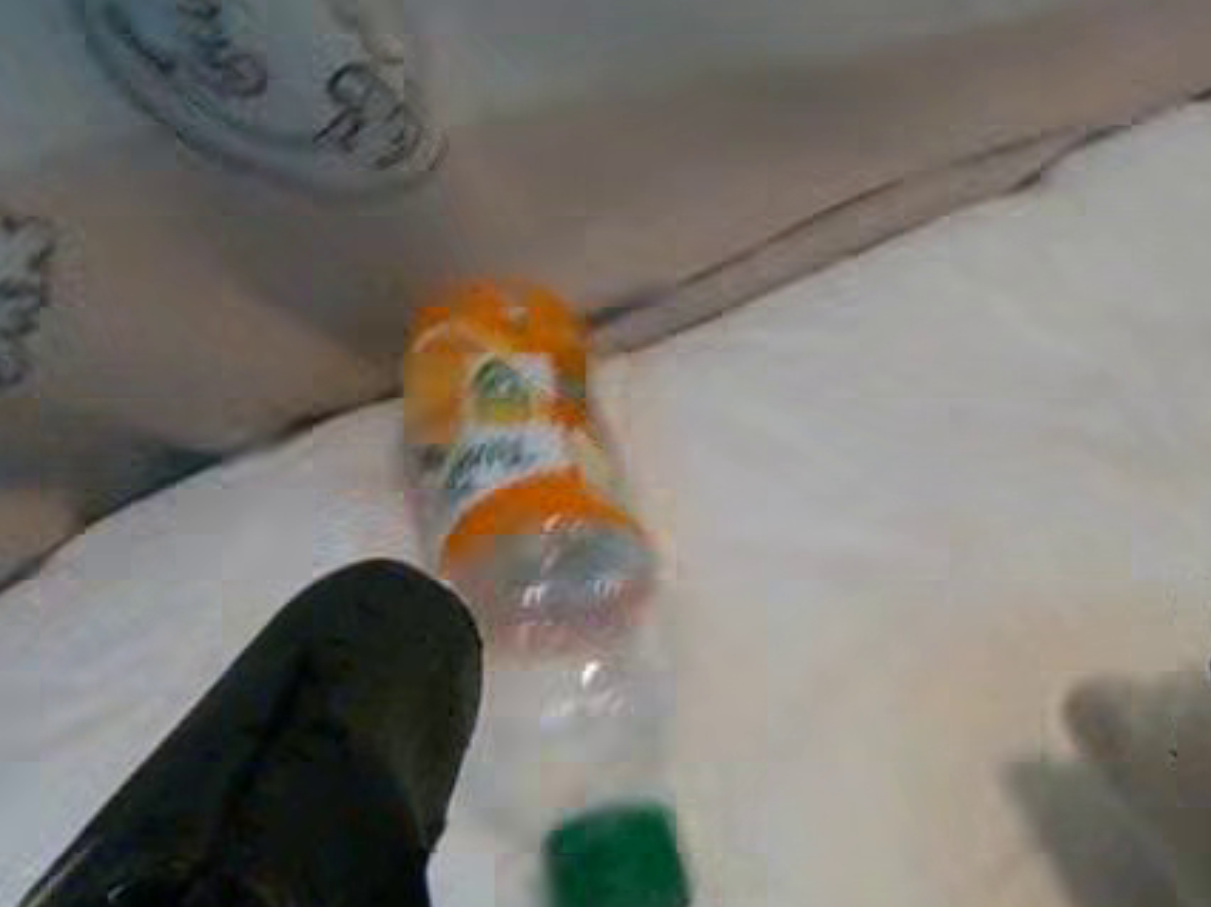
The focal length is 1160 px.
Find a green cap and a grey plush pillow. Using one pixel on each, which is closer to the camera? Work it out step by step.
Green cap: at (618, 888), depth ≈ 24.5 cm
Grey plush pillow: at (203, 109), depth ≈ 28.3 cm
Depths: 24.5 < 28.3
Answer: green cap
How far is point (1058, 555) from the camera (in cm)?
38.5
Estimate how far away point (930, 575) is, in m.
0.364
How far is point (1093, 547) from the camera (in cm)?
39.4
